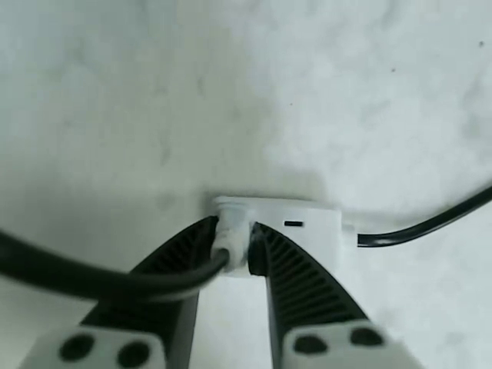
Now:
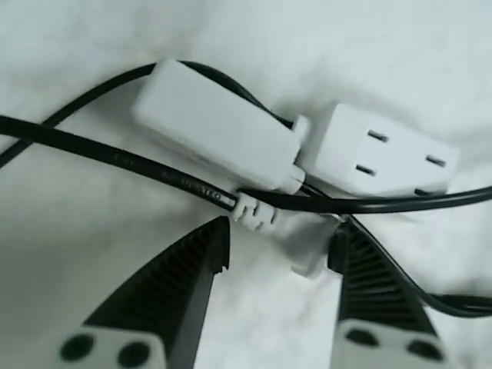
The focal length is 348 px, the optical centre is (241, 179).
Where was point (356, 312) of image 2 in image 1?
on the gripper
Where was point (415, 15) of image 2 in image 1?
out of view
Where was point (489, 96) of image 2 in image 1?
out of view
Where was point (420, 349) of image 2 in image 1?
on the gripper
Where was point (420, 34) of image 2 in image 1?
out of view
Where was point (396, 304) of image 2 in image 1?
on the gripper
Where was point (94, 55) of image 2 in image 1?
out of view
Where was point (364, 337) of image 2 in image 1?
on the gripper
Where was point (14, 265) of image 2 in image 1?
out of view
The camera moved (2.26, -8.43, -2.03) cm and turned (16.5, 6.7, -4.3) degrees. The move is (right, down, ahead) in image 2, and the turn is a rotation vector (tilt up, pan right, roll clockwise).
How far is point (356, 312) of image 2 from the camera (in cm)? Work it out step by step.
In image 1: it moves with the camera, so can't triangulate
Depth by eye: about 8.4 cm
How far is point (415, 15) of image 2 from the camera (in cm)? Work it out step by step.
In image 1: out of view, so can't triangulate
Depth by eye: about 13.7 cm
